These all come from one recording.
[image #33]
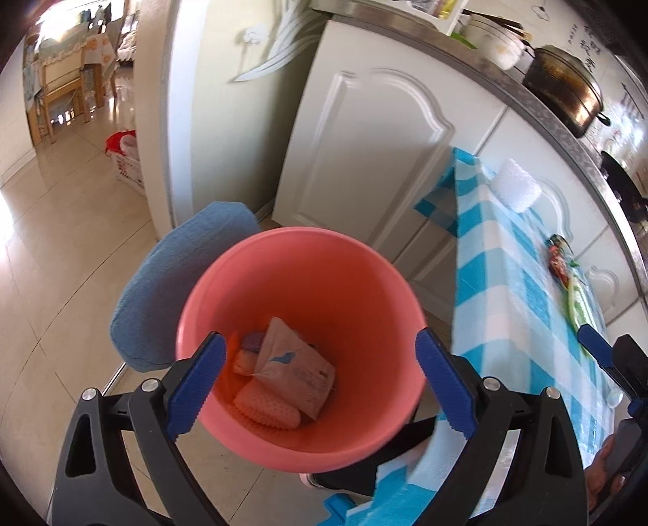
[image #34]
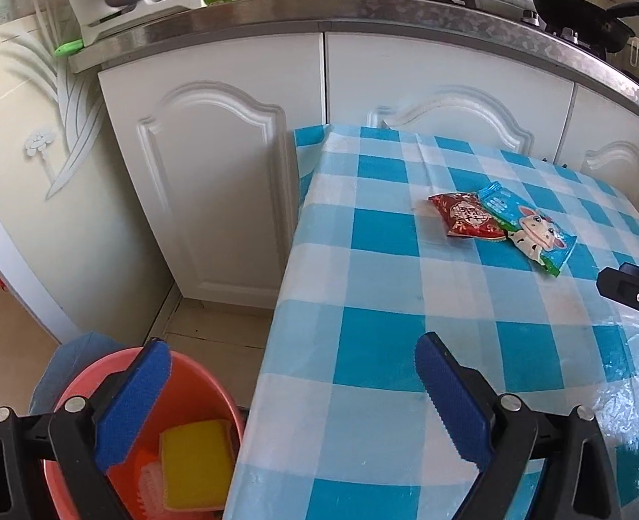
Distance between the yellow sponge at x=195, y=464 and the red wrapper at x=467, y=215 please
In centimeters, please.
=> 38
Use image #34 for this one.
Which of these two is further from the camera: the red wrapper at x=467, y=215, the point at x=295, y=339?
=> red wrapper at x=467, y=215
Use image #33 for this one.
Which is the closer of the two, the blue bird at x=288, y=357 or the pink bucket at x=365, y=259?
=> pink bucket
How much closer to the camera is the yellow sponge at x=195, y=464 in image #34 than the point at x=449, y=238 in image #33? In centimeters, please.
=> 30
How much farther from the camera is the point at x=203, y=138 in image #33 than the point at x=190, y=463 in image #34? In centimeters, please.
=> 15
